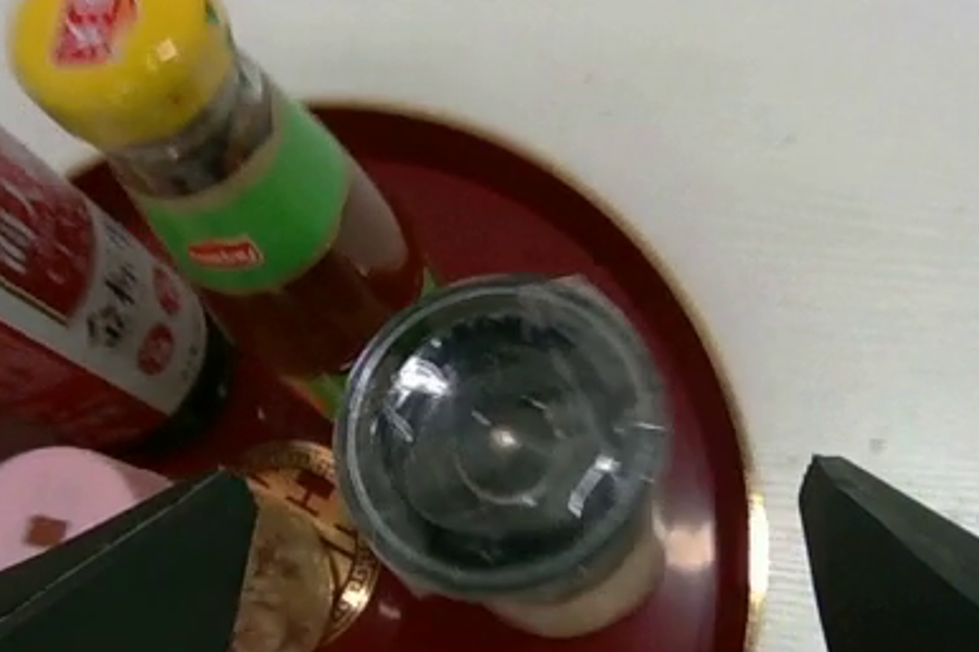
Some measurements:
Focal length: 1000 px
How much further along its pointing direction must the tool tip go to reach the level of the yellow-capped bottle at x=295, y=252? Answer in centimeters.
6.4

How much further along its pointing direction must the tool tip go to reach the level of the yellow cap at x=123, y=41? Answer in centimeters.
5.5

How much further along its pointing direction must the tool tip go to reach the level of the pink cap at x=41, y=498? Answer in centimeters.
3.6

